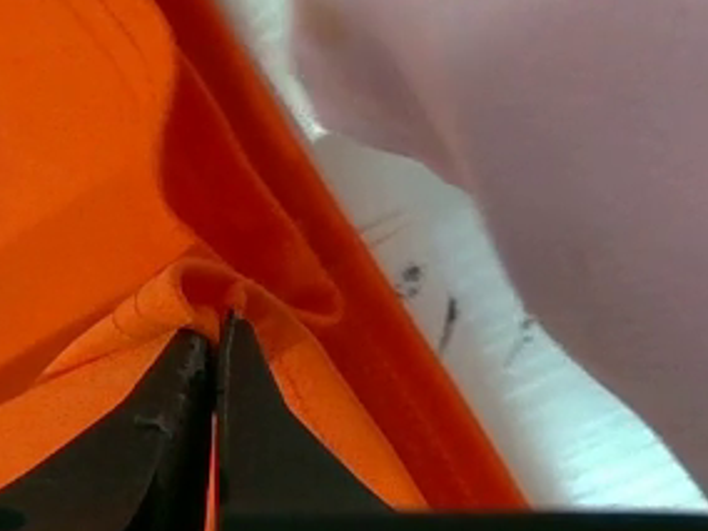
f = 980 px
[request] Determine the distance from the spot at pixel x=66, y=225 to the spot at pixel x=265, y=56. Answer in millimeters. Use a full sentence.
[reply] Measured point to point, the spot at pixel x=66, y=225 and the spot at pixel x=265, y=56 are 56 mm apart.
[request] For this image, determine the depth of the spot at pixel x=265, y=56. Answer in millimeters. Use a full sentence.
[reply] In camera coordinates, the spot at pixel x=265, y=56 has a depth of 176 mm.
[request] Check whether the distance from the camera to the spot at pixel x=250, y=6 is below 80 mm.
[reply] No
[request] What's the depth to the spot at pixel x=140, y=18? Answer in millimeters. Use a full sentence.
[reply] By my estimate, the spot at pixel x=140, y=18 is 172 mm from the camera.
[request] How far off is the spot at pixel x=66, y=225 from whoever took this picture? Answer in millimeters. Use a full sentence.
[reply] The distance from the camera to the spot at pixel x=66, y=225 comes out to 196 mm.
